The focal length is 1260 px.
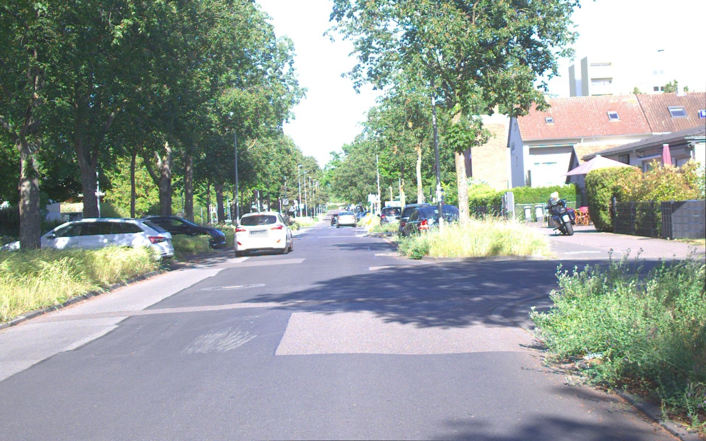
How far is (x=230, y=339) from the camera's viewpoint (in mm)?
14634

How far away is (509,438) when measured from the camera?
8267 mm

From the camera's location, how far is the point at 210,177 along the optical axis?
73.4 metres

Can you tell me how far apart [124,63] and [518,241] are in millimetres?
12276

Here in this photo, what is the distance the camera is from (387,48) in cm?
3540

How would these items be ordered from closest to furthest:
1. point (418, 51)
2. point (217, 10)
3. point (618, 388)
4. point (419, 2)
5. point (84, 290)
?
point (618, 388) < point (84, 290) < point (419, 2) < point (418, 51) < point (217, 10)

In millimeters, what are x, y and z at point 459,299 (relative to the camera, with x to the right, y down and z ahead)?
(1669, 1279, 19353)

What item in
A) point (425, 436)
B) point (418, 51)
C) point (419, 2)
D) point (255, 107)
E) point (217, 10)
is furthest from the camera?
point (255, 107)

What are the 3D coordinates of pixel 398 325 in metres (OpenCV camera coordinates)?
(0.60, 1.36, 15.76)

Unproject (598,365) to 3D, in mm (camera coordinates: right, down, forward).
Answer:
(1982, 1187, 10068)

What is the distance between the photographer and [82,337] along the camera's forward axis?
52.3 ft

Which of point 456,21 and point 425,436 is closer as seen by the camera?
point 425,436

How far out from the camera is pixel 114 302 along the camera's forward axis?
2226cm

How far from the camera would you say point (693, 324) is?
32.6ft

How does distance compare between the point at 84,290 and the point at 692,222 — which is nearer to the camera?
the point at 84,290

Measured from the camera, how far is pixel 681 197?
36.0m

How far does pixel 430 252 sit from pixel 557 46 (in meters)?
7.24

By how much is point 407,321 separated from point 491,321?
42.9 inches

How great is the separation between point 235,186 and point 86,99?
37804mm

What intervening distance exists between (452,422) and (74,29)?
913 inches

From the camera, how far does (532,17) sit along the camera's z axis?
33665 millimetres

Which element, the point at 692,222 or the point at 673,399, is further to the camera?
the point at 692,222

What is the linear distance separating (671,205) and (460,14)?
8723 millimetres
